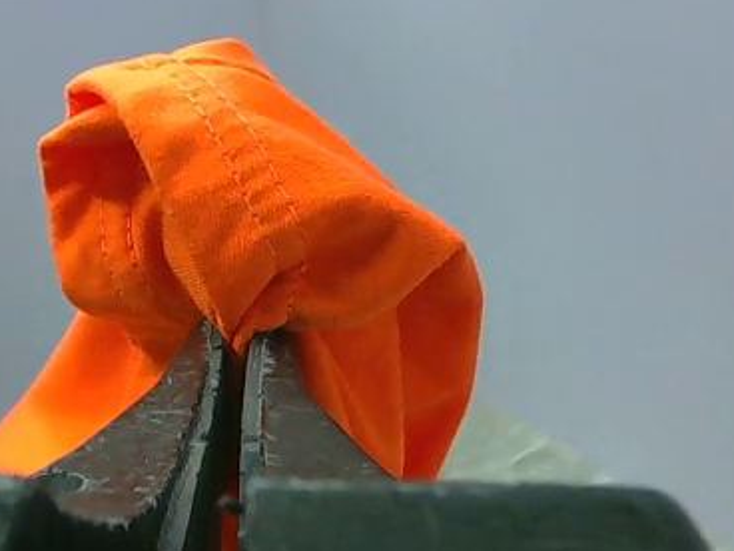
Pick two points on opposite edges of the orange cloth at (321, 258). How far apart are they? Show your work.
Physical size ≈ 8.0 cm
Opposite edges: (56, 255), (471, 260)
Size in the image = √((471 − 56)² + (260 − 255)²) = 415 px
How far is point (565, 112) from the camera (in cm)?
64.0
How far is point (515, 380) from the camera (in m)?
0.847
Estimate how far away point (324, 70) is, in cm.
86.8
